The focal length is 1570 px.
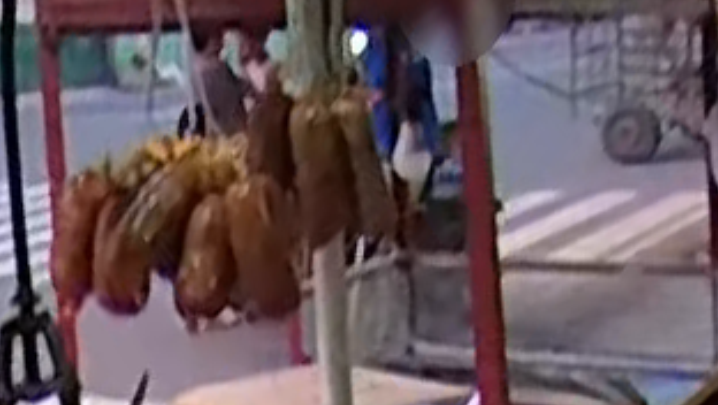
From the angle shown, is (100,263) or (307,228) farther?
(307,228)

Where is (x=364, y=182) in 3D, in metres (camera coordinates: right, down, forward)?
(0.003, -0.012, 0.944)

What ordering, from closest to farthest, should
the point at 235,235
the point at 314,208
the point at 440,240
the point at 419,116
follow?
the point at 235,235
the point at 314,208
the point at 419,116
the point at 440,240

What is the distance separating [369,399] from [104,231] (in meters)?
1.422

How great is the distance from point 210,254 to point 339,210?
0.156 m

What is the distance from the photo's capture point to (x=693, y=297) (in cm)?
245.6

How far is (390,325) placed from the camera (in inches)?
105.04

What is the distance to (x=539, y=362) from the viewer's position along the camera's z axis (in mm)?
2454

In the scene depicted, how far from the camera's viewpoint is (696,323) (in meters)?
2.522

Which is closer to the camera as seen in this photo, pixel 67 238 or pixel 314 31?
pixel 67 238

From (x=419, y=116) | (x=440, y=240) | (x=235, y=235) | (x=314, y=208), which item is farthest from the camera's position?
(x=440, y=240)

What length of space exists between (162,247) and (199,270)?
0.090ft

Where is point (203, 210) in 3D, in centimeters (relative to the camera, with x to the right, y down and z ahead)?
(-8.0, 0.4, 81.2)

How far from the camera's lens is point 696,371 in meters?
2.569

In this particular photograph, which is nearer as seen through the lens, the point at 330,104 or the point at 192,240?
the point at 192,240

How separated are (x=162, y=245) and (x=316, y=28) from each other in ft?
0.780

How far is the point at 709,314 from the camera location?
8.110 ft

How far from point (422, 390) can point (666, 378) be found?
0.654 m

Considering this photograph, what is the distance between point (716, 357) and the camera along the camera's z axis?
2504 millimetres

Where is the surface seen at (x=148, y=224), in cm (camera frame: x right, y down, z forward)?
(-10.9, 1.1, 81.3)

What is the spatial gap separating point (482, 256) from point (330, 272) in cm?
63.4

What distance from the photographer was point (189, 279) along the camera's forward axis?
809 mm

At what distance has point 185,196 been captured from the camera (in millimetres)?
819
